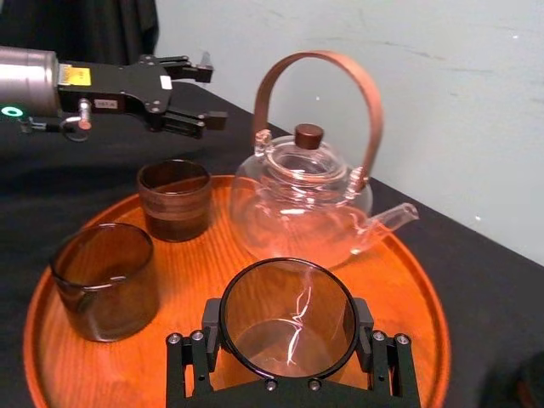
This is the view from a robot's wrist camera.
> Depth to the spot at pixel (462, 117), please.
Close to 39.4 cm.
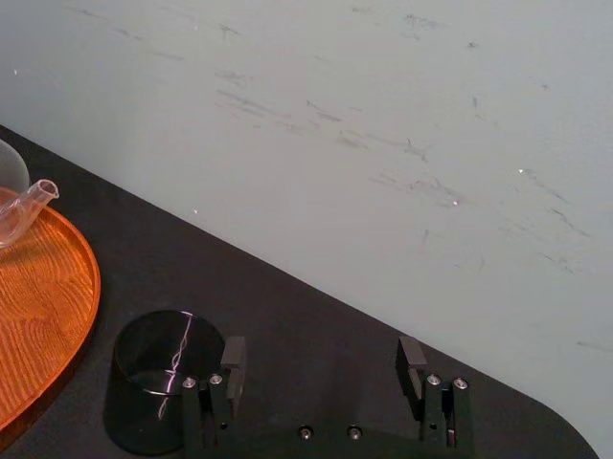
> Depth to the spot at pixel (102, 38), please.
Close to 42.3 cm.
